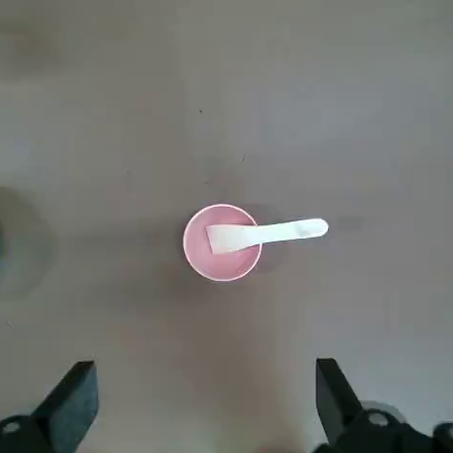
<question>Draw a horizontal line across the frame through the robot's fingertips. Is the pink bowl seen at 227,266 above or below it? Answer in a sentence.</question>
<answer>In the frame, the pink bowl seen at 227,266 is above the robot's fingertips.</answer>
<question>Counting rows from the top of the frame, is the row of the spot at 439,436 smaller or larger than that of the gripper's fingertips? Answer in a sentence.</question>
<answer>The row number is larger for the spot at 439,436.</answer>
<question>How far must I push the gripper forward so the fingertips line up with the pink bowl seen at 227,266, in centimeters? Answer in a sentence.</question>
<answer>The pink bowl seen at 227,266 lies ahead of the gripper tips, along the gripper axis, by 44cm.</answer>
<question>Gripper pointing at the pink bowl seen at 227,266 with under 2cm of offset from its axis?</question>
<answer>No.</answer>
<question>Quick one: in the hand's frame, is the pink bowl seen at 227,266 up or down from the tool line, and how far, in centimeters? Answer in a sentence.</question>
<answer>In the gripper frame, the vertical correction needed to align with the pink bowl seen at 227,266 is 5cm down.</answer>
